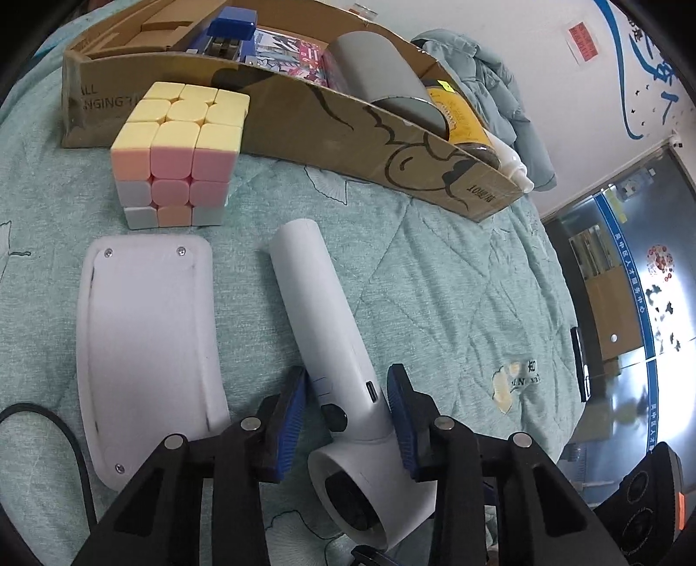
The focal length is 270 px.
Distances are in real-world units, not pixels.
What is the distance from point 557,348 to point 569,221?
2.586m

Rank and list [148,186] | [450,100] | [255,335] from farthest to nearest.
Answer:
[450,100]
[255,335]
[148,186]

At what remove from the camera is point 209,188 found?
11.1 centimetres

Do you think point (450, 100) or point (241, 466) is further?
point (450, 100)

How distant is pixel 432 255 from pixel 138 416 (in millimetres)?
247

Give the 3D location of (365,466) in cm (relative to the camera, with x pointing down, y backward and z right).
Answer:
(6.3, -8.9, 0.7)

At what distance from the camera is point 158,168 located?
0.284ft

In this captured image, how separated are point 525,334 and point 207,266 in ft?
1.080

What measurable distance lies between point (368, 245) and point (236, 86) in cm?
14.9

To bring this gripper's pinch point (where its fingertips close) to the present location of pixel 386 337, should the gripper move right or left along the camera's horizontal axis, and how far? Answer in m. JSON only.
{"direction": "right", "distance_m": 0.026}

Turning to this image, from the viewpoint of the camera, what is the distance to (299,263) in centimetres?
12.7

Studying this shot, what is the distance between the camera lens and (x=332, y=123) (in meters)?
0.154

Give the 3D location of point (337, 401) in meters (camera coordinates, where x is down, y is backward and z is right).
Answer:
(0.043, -0.109, -0.004)

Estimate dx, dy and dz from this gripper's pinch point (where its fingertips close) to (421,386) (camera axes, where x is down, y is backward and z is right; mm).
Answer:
(26, -50, 53)

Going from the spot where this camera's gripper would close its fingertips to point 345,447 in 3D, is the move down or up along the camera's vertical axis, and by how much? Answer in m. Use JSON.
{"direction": "down", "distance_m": 0.026}

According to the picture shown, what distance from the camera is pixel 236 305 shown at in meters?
0.136

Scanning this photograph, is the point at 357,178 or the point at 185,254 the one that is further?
the point at 357,178

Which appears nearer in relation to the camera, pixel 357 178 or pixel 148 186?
pixel 148 186

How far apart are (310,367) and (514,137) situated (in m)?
0.729

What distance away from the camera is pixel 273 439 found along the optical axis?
0.071m

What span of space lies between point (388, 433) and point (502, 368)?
0.631 ft

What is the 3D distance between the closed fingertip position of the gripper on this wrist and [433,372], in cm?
9.1

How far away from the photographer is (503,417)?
0.220m

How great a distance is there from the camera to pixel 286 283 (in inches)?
5.15

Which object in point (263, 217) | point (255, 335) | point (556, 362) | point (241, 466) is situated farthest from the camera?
point (556, 362)

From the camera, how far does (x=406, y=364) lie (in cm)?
18.0

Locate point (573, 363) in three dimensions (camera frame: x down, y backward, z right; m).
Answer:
(0.128, -0.398, 0.471)
